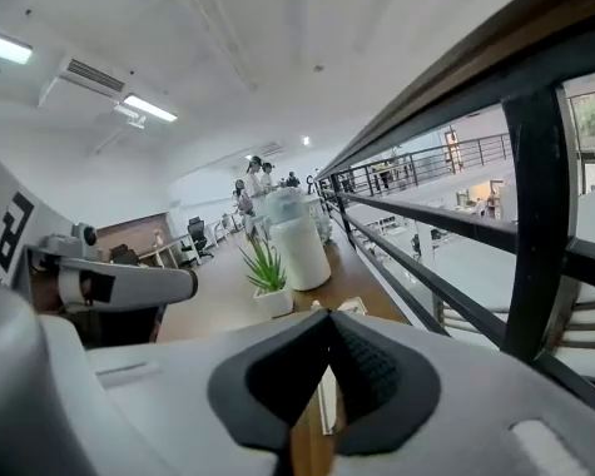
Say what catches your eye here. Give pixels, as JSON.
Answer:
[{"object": "clip", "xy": [327, 397]}]

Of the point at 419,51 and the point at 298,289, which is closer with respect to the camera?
the point at 298,289

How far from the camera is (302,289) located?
0.33 m

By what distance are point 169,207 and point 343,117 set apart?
4.82 metres

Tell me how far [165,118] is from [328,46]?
3.17m

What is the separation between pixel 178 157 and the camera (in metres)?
4.09

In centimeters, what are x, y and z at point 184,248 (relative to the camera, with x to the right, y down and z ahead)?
(-286.4, 29.9, 465.5)

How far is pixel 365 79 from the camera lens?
2983mm

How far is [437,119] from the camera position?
0.610ft

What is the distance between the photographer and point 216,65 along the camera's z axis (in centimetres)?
245.0

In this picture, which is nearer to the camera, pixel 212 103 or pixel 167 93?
pixel 167 93

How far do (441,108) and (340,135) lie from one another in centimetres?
422.5

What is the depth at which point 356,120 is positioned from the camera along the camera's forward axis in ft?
11.65

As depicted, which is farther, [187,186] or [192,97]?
[187,186]

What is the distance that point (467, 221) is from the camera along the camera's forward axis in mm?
212

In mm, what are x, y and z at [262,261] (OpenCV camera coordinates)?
(-52, 34, 285)

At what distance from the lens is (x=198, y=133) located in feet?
12.41

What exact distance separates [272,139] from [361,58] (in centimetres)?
253.1
